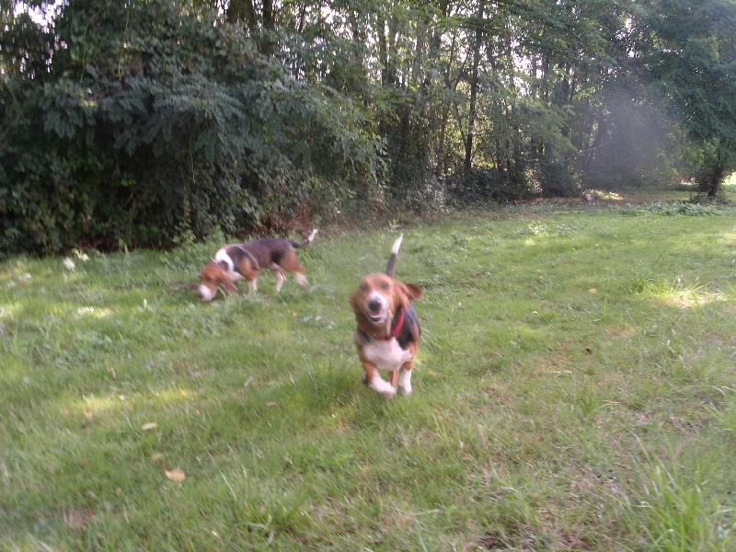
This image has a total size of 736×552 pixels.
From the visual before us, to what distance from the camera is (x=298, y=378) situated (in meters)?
4.15

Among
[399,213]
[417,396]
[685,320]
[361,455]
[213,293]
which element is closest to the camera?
[361,455]

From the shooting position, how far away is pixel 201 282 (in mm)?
6863

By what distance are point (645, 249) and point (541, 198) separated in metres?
14.4

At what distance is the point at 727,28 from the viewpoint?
21016 millimetres

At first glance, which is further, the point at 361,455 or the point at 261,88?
the point at 261,88

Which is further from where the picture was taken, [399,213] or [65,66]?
[399,213]

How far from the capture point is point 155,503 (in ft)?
8.56

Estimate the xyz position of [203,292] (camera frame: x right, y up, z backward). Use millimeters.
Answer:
(-2142, -210, -6684)

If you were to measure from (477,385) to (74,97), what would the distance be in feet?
26.1

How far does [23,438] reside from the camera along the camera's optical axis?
3.29m

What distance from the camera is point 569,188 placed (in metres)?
24.4

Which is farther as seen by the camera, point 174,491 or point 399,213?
point 399,213

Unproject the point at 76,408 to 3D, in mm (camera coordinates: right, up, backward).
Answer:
(-2111, -964, -3715)

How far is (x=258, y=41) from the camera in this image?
33.9 feet

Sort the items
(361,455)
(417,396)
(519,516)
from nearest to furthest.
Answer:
(519,516) → (361,455) → (417,396)

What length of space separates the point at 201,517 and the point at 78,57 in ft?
29.0

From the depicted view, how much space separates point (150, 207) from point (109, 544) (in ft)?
29.7

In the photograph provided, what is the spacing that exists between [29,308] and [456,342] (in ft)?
15.9

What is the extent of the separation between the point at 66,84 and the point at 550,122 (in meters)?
16.4

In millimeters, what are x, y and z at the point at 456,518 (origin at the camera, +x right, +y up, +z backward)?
(427, -1167, -2467)

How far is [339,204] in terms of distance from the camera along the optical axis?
48.0 ft

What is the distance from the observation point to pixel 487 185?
71.1ft
